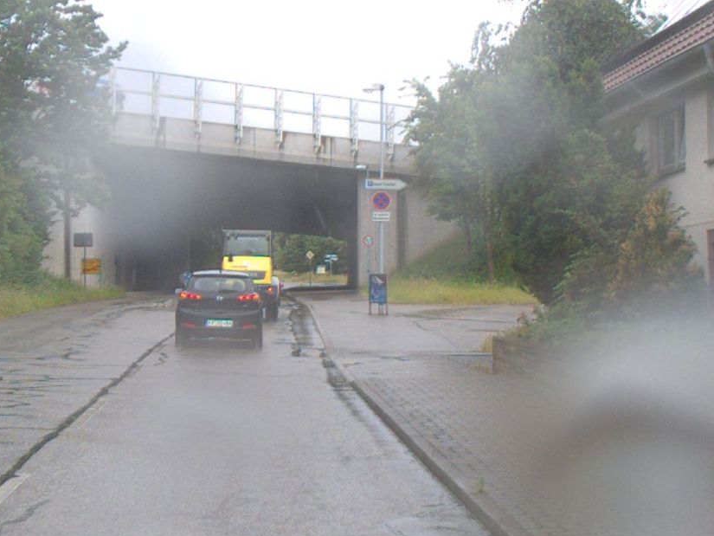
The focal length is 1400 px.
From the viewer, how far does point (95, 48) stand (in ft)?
200

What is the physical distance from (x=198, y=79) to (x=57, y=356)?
5263 cm

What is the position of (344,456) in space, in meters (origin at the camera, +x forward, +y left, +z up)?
(11.50, 0.10, -1.48)

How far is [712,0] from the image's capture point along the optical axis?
19.2 ft

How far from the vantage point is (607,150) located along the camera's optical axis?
19242 millimetres

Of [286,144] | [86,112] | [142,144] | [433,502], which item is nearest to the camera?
[433,502]

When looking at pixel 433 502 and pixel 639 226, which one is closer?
pixel 433 502

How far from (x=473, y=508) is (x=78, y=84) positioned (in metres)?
50.0

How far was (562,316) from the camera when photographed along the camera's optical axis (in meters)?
17.9

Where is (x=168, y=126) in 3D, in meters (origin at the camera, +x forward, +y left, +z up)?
(72.74, 9.88, 7.05)

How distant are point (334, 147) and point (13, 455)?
224 feet

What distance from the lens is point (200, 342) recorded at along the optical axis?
26927 millimetres

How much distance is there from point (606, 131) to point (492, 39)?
769 centimetres

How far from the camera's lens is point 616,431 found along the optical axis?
478 inches

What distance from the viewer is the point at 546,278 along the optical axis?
19748mm

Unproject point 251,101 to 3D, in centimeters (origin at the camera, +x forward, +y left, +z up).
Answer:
(7585, 574, 860)

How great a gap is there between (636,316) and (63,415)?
682cm

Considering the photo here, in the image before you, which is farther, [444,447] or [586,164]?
[586,164]

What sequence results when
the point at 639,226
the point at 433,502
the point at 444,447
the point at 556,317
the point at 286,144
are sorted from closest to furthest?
the point at 433,502 → the point at 444,447 → the point at 639,226 → the point at 556,317 → the point at 286,144

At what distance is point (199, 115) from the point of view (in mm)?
73710

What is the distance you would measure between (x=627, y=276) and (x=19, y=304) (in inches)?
1111

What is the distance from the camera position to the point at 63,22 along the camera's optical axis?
5706 cm
